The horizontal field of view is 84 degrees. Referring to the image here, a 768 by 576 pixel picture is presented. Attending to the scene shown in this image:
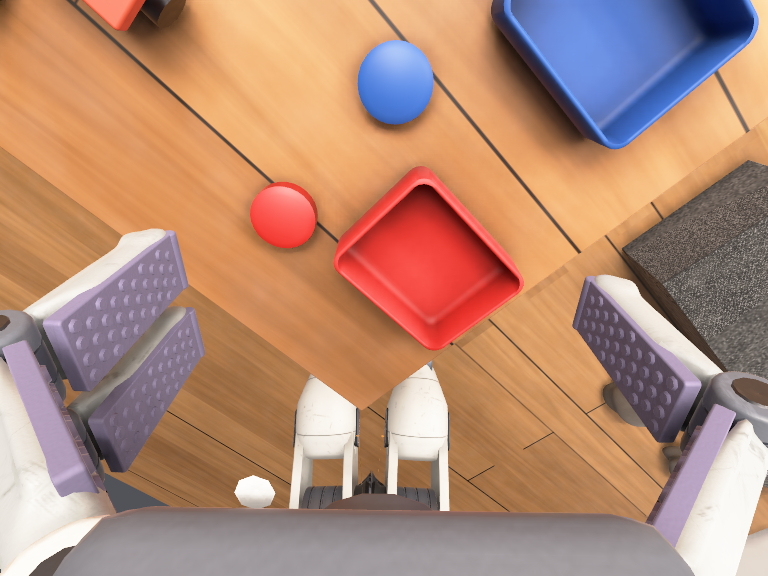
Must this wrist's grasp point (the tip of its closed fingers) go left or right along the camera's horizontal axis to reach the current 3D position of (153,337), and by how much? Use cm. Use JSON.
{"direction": "left", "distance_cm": 6.5}

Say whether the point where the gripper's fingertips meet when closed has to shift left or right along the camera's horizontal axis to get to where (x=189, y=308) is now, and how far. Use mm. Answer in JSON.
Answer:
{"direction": "left", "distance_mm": 62}

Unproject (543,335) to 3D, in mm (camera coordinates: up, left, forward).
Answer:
(-146, -489, 1297)

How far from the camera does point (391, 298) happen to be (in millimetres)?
312

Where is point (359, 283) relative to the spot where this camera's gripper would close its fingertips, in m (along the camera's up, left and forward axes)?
(0.006, 0.017, 0.153)

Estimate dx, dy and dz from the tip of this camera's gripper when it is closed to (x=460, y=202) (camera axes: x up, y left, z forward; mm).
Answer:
(60, -51, 150)

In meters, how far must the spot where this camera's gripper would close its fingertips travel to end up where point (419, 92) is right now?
0.162

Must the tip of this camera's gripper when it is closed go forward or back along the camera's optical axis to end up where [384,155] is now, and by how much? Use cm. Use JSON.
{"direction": "forward", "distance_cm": 14.2}

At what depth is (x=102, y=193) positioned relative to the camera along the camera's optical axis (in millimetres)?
290

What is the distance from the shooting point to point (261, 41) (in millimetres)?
244

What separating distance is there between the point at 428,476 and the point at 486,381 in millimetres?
512

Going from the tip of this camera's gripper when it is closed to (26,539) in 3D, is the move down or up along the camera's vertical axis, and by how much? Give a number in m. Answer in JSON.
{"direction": "down", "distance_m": 0.026}

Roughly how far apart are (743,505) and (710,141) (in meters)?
0.281

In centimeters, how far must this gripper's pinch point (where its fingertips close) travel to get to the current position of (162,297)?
6.3

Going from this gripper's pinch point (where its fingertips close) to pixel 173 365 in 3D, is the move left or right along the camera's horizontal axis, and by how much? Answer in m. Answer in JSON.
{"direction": "left", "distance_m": 0.061}

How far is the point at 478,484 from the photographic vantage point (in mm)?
1652

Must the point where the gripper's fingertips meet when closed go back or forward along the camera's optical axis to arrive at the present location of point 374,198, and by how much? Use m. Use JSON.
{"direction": "forward", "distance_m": 0.157}

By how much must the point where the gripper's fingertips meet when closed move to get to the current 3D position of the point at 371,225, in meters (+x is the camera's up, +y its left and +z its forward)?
(0.042, 0.008, 0.128)

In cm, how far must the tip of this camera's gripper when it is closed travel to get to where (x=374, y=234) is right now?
17.2

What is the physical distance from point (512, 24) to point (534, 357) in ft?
4.114
